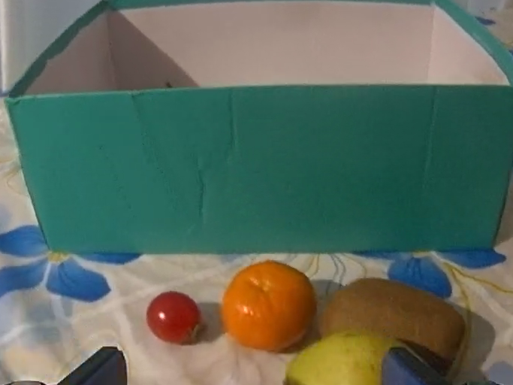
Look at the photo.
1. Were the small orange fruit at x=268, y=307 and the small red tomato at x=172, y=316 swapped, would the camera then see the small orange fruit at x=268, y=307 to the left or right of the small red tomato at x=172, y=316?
Left
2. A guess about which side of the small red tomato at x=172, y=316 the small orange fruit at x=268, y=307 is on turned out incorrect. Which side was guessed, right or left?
Left
